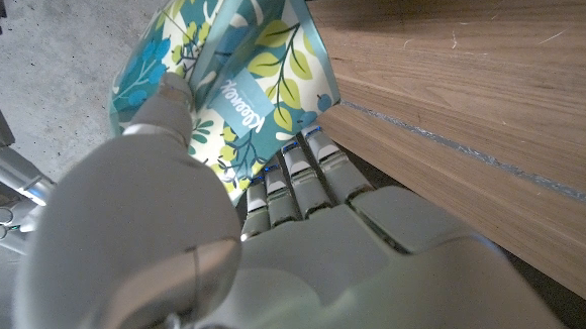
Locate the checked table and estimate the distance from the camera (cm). no checked table visible
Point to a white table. no white table in view
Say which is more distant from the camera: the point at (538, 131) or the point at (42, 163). the point at (42, 163)
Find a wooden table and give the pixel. (466, 92)
